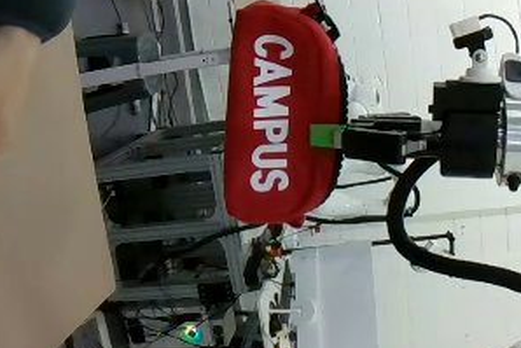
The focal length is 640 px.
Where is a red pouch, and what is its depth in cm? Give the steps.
Position in the image: (287, 74)
Endpoints: (279, 222), (292, 8)
Span in the image = sqrt((292 - 279)^2 + (222 - 8)^2) = 214 px
Actual span ≈ 20.3 cm
Distance = focal length * actual span / span in the image = 640 * 20.3 / 214 = 60.7 cm
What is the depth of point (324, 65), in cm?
56.5
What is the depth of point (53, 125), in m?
0.88
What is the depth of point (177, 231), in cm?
264.2
